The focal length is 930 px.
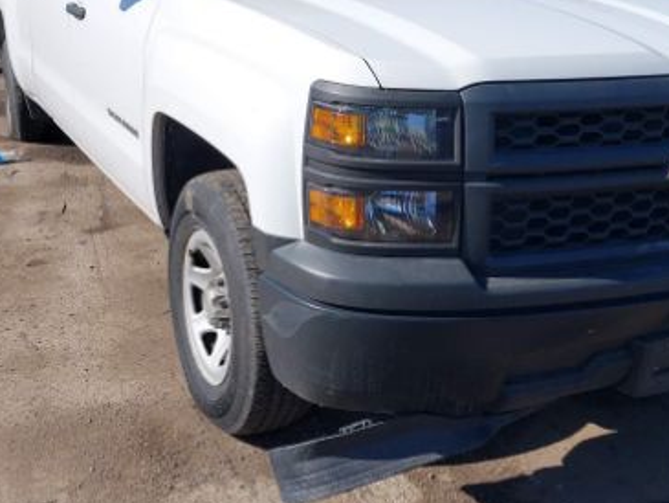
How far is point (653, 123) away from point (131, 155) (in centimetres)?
205

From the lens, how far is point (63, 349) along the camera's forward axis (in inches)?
149

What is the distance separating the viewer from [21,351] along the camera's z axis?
376 cm

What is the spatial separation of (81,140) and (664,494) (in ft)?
9.82

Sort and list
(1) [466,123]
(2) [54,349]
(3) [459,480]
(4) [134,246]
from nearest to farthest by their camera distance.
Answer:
(1) [466,123] → (3) [459,480] → (2) [54,349] → (4) [134,246]

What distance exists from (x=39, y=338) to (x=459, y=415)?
6.77 ft

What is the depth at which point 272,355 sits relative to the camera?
2529mm

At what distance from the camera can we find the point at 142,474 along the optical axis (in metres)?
3.03

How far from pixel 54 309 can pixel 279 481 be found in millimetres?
1927

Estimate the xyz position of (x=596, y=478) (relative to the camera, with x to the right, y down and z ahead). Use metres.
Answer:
(0.85, 0.73, 3.04)

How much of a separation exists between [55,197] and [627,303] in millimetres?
3888

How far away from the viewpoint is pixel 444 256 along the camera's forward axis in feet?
7.62

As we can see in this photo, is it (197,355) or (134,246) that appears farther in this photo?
(134,246)

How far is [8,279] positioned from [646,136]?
3097 mm

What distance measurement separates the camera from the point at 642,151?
7.83ft

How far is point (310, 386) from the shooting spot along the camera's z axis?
2458mm

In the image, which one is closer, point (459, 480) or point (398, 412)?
point (398, 412)

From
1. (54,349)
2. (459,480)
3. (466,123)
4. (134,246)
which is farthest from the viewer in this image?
(134,246)

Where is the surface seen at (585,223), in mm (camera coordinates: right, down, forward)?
(663, -75, 2431)

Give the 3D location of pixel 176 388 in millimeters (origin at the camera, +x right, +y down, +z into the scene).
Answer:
(-585, 505, 3519)

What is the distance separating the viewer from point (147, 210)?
365cm

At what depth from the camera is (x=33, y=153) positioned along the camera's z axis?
20.6 feet
